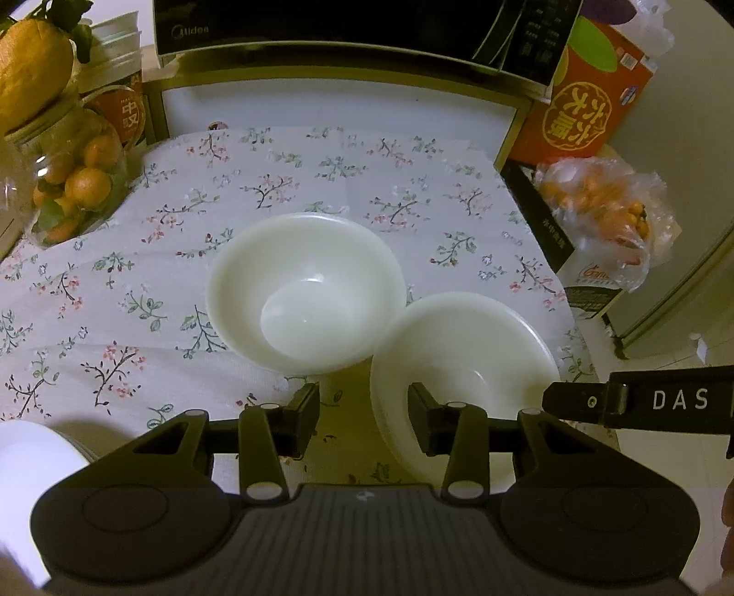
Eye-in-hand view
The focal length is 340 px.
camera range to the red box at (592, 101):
43.5 centimeters.
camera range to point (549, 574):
3.4 centimeters.
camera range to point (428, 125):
39.8 centimeters.
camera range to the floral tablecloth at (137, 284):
21.7 centimeters.
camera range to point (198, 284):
22.7 centimeters.
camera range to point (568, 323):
25.6 centimeters.
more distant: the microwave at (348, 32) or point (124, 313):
The microwave at (348, 32).
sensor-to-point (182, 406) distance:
17.9 centimeters.
